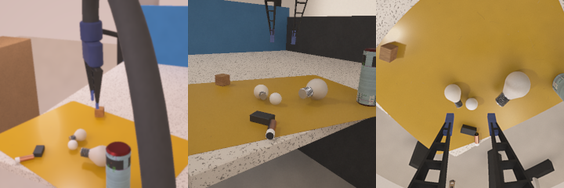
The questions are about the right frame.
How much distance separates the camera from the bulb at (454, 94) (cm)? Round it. 27
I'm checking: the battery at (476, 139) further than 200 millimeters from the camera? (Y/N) Y
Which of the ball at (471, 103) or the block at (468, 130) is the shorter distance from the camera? ball
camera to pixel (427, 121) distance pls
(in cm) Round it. 37
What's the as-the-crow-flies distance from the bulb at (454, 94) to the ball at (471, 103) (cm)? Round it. 5
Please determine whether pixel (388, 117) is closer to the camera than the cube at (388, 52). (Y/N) N
